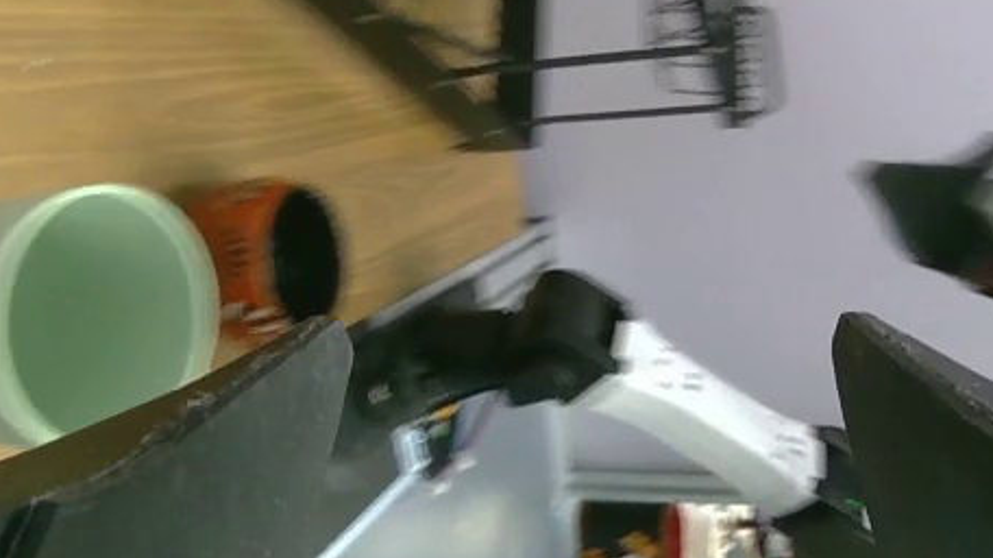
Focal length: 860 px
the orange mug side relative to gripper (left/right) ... left
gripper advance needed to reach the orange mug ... 16.4cm
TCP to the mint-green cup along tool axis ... 7.7cm
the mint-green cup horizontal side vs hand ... left
